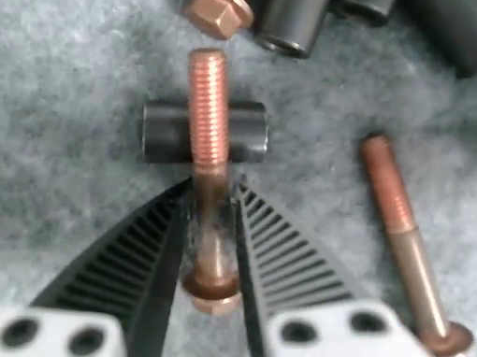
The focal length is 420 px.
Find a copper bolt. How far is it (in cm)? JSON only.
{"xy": [212, 281], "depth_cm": 12.4}
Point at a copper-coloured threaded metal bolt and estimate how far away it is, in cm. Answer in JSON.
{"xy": [445, 337], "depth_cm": 13.5}
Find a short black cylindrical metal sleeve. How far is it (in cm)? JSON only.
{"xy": [449, 7], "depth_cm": 12.9}
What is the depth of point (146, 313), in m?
0.09
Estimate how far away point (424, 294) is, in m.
0.14
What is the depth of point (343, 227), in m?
0.15
